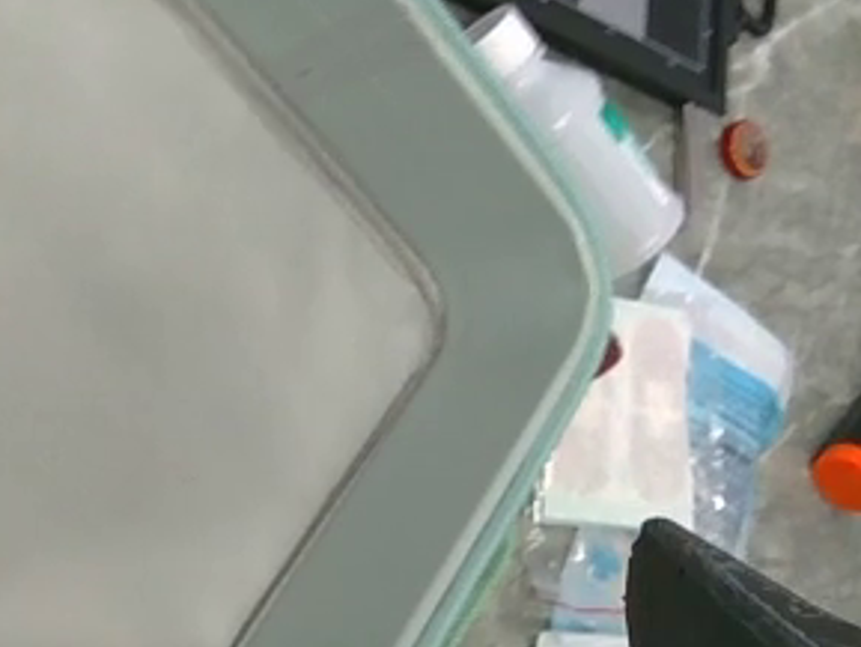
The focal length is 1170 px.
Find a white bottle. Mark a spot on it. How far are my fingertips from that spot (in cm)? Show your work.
Where the fingertips would meet: at (291, 537), depth ≈ 14.9 cm
White bottle: at (636, 210), depth ≈ 41.3 cm
Ahead = object depth - fingertip depth = 41.3 - 14.9 = 26.4 cm
Right of the fingertips ≈ 11.1 cm
Down from the fingertips ≈ -8.4 cm
Total distance = sqrt(ahead^2 + right^2 + down^2) = sqrt(26.4^2 + 11.1^2 + (-8.4)^2) = 29.8 cm
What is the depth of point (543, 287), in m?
0.36
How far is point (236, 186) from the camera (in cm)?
36.2
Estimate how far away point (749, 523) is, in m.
0.49
